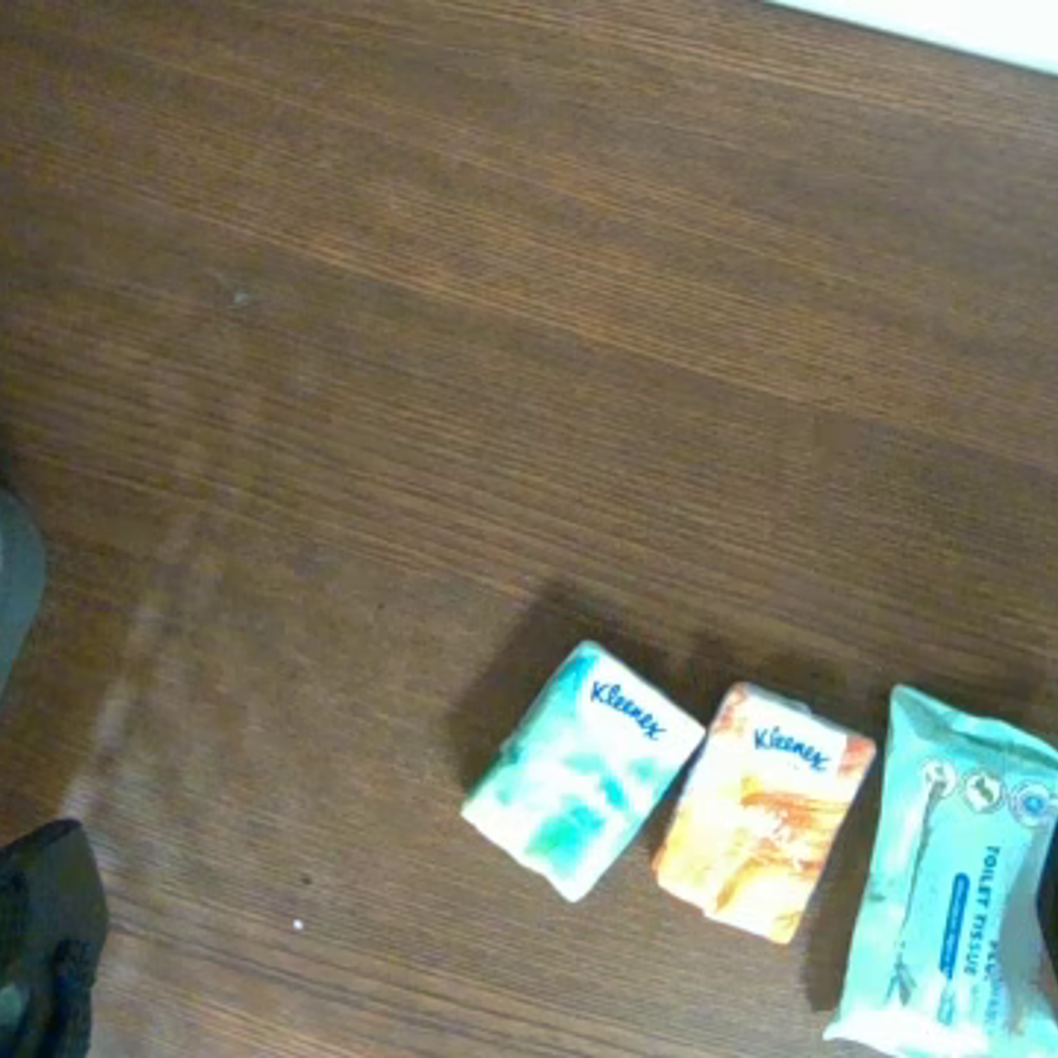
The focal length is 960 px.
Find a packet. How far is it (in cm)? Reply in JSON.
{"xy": [774, 780], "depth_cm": 32.8}
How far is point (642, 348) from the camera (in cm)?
36.7
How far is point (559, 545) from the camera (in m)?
0.363
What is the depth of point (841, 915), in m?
0.347
